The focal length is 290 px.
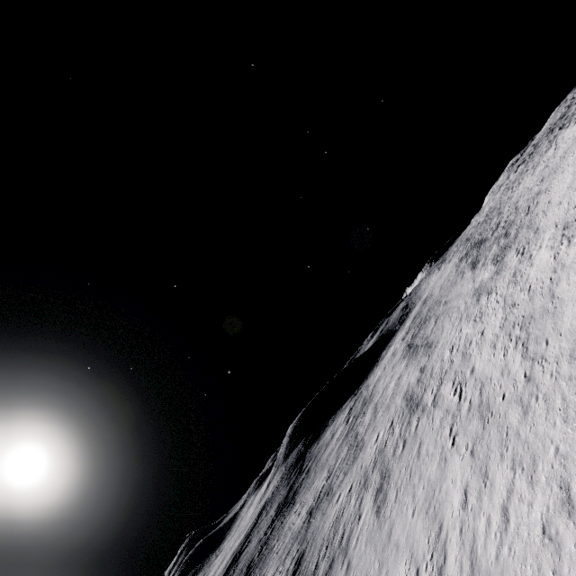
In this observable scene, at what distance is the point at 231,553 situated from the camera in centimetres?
6322

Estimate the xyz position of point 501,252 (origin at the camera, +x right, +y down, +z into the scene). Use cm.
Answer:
(1958, -326, 2638)

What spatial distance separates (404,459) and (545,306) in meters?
14.6

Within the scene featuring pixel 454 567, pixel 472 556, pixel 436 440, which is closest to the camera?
pixel 472 556

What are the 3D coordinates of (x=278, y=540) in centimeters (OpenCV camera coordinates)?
(-140, 3736, 4262)

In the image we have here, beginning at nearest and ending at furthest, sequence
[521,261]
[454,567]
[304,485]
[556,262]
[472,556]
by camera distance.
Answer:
[472,556]
[454,567]
[556,262]
[521,261]
[304,485]

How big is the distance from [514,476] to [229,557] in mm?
76202

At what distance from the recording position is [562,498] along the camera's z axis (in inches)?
308

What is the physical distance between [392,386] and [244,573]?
40.3 m

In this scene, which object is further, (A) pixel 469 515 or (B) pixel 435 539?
(B) pixel 435 539

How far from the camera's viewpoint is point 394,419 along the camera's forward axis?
2872 centimetres

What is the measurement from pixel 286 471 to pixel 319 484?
3607 centimetres

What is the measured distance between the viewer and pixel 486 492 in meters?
11.2

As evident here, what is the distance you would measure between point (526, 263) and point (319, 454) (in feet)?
167

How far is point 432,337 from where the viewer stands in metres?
33.1

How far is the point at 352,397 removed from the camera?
226ft

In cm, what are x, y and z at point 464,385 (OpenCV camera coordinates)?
(1106, 611, 1802)

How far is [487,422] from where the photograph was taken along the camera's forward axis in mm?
13492

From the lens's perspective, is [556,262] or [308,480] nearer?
[556,262]

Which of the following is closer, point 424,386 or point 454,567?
point 454,567

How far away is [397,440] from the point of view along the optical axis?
24797 mm

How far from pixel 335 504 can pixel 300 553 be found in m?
7.22

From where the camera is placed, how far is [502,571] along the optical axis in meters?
8.77
